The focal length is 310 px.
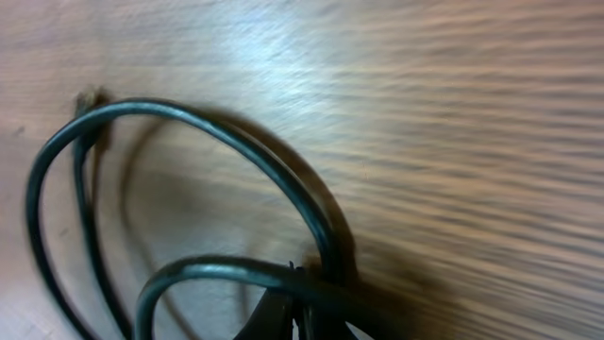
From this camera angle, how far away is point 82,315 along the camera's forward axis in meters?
0.182

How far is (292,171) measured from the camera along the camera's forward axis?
94 millimetres

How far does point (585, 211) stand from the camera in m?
0.061

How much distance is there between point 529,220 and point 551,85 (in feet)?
0.094

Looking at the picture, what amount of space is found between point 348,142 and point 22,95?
202 mm

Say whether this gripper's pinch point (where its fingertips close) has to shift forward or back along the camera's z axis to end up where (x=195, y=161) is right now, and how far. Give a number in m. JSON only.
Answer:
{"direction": "forward", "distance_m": 0.019}

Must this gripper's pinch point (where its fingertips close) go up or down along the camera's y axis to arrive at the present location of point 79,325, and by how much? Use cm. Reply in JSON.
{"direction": "down", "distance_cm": 5.8}

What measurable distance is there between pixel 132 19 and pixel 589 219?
0.154 metres

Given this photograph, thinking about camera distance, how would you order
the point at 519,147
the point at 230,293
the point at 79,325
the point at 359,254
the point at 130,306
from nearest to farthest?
1. the point at 519,147
2. the point at 359,254
3. the point at 230,293
4. the point at 130,306
5. the point at 79,325

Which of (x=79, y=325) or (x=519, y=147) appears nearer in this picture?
(x=519, y=147)

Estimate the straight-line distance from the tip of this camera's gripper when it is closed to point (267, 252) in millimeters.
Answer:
15

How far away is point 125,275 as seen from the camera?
0.151 meters

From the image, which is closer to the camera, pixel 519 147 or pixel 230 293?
pixel 519 147

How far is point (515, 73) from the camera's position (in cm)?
6.3

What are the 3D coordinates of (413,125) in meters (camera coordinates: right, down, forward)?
(0.028, -0.011, 0.075)

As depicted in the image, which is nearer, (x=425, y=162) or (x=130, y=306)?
(x=425, y=162)

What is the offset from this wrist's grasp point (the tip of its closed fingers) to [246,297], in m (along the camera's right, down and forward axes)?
(-0.019, 0.012, 0.017)

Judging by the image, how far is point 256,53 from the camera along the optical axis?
0.308ft

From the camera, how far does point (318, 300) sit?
70 millimetres

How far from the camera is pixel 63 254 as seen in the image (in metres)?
0.182

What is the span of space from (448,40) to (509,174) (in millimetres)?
33

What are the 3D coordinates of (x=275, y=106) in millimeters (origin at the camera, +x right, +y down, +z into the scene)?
(-7, -19, 93)

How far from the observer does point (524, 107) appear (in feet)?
0.208

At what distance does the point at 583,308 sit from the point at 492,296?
0.053 ft

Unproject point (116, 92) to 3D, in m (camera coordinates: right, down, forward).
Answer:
(-0.079, -0.033, 0.132)

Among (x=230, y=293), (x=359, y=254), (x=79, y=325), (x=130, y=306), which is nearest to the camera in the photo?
(x=359, y=254)

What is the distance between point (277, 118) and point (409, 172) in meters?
0.041
